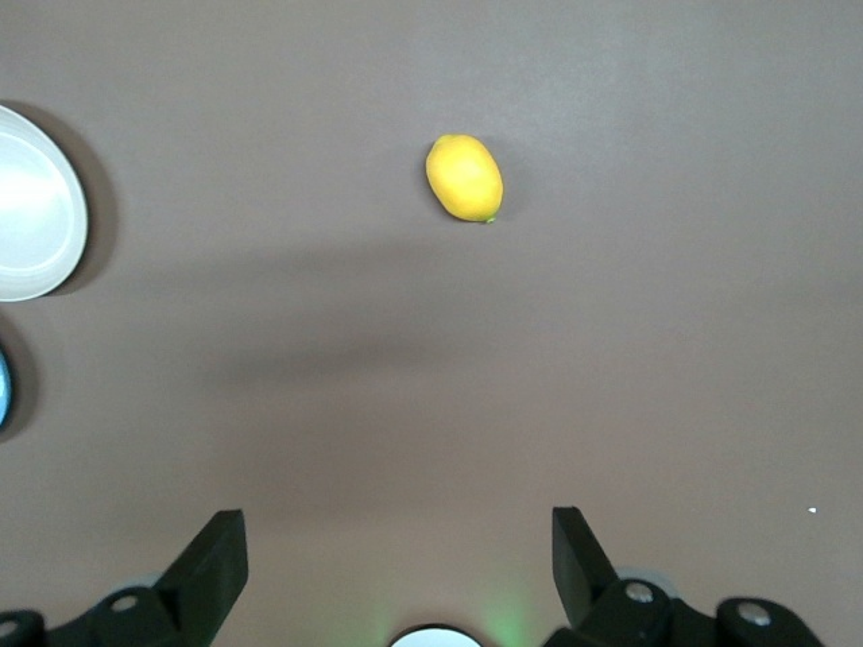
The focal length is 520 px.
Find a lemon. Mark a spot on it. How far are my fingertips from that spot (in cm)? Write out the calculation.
Where the fingertips would meet: at (400, 515), depth ~ 16.4 cm
Lemon: at (463, 171), depth ~ 47.5 cm
Forward = object depth - fingertip depth = 47.5 - 16.4 = 31.1 cm
Right of the fingertips ~ 3.6 cm
Down from the fingertips ~ -20.0 cm
Distance = sqrt(forward**2 + right**2 + down**2) = sqrt(31.1**2 + 3.6**2 + (-20.0)**2) = 37.2 cm
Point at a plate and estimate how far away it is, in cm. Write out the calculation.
Location: (43, 208)
Edges: (43, 132), (43, 293)
Apparent size = 293 - 132 = 161 px
True size ~ 16.3 cm
Depth = focal length * true size / apparent size = 520 * 16.3 / 161 = 52.6 cm
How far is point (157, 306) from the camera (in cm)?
56.6
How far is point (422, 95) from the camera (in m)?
0.50
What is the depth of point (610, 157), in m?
0.51
